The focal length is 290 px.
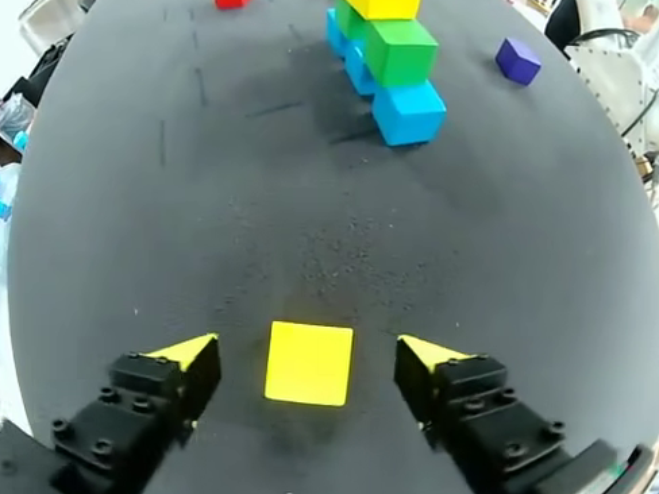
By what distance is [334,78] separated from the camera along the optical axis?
17.2 cm

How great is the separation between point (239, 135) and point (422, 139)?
11.0cm

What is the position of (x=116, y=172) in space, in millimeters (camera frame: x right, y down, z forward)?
(-141, -49, 146)

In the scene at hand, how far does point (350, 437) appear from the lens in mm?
117

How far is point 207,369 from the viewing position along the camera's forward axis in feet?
0.321

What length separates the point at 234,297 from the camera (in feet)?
0.433

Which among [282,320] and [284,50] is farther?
[284,50]

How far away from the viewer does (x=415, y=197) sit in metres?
0.151

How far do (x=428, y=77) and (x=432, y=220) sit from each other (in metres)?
0.119

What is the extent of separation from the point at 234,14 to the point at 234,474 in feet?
1.185

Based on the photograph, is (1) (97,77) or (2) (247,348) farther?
(1) (97,77)

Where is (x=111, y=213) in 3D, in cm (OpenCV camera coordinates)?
(-13.5, -1.9, 13.9)

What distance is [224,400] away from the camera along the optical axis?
118 mm

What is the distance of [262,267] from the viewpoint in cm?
13.6

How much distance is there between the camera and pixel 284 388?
0.096 m

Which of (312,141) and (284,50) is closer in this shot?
(312,141)

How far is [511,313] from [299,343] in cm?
12.1

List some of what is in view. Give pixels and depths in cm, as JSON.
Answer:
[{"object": "loose yellow cube", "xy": [309, 362], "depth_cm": 9.8}]
